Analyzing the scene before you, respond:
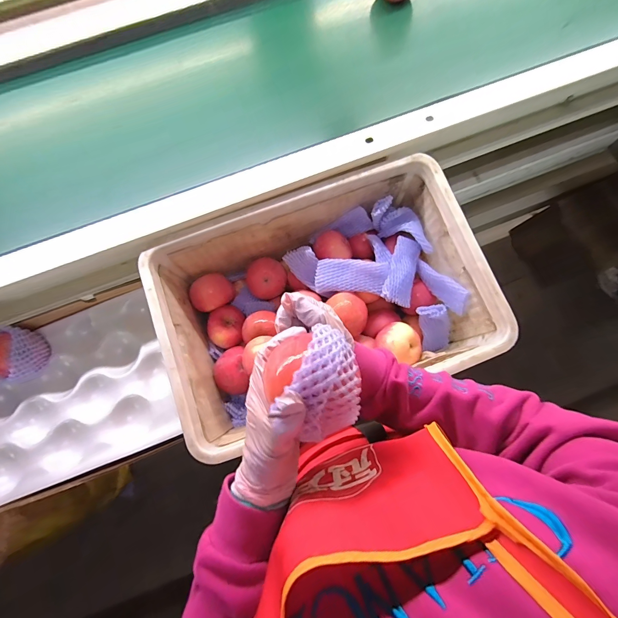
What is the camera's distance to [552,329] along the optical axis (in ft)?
4.695

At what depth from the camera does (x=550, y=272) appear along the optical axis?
4.421 ft

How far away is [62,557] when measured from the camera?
1.367 m

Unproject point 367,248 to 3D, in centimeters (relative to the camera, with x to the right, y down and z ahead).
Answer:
(12.1, -12.3, 66.4)

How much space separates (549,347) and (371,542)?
159.9 cm

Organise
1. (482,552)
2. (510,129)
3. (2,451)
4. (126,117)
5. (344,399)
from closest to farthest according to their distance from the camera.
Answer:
(482,552) → (344,399) → (2,451) → (510,129) → (126,117)

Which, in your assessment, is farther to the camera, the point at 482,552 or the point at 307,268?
the point at 307,268

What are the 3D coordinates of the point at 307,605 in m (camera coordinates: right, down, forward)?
(-0.001, 0.178, 0.195)

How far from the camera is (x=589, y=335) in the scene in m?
1.357

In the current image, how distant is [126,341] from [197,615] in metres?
0.470

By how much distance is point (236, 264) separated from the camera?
0.664 meters

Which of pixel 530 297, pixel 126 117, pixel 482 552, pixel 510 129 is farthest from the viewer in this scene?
pixel 530 297

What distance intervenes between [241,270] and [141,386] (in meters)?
0.293

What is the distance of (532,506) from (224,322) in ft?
1.794

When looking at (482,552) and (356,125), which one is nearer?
(482,552)

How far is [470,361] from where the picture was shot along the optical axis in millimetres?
475

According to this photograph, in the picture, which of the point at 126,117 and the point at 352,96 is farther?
the point at 126,117

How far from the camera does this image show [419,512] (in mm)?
221

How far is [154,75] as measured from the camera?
101.6 centimetres

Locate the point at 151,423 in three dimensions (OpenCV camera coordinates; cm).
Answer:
(-27.3, 19.8, 56.4)

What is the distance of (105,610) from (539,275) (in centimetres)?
236.6

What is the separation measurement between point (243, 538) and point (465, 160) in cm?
98.8

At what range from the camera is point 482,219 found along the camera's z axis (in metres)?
1.342
